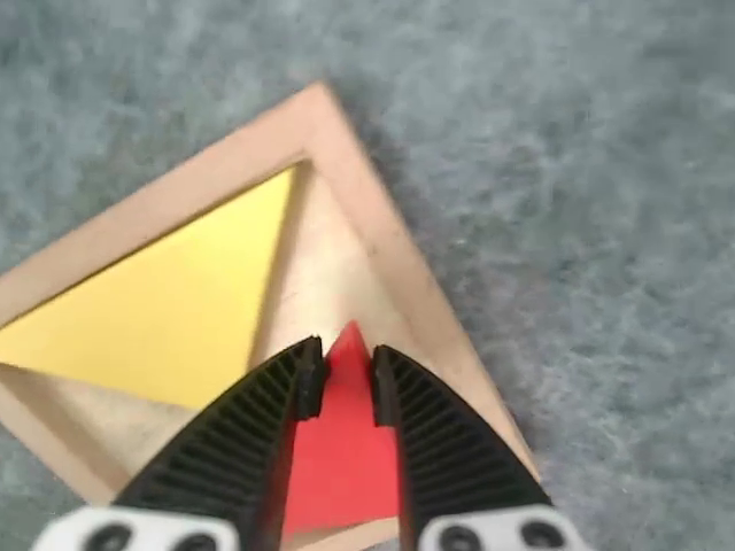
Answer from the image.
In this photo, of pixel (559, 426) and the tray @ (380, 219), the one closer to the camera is the tray @ (380, 219).
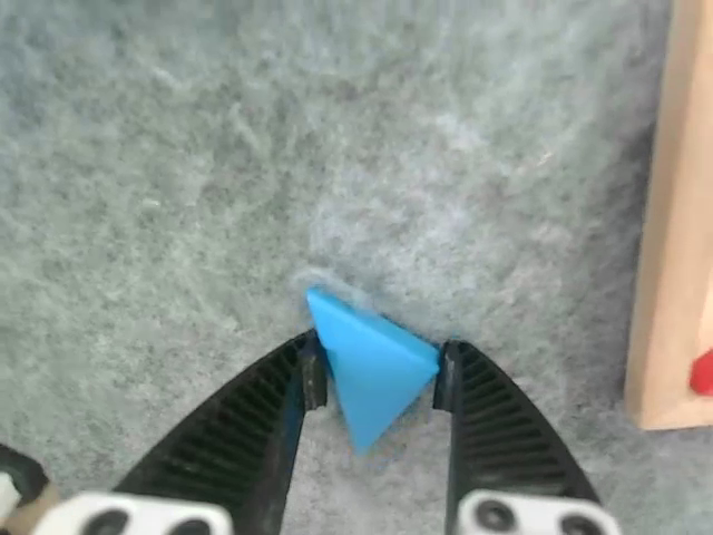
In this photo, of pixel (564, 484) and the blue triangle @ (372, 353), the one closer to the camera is pixel (564, 484).
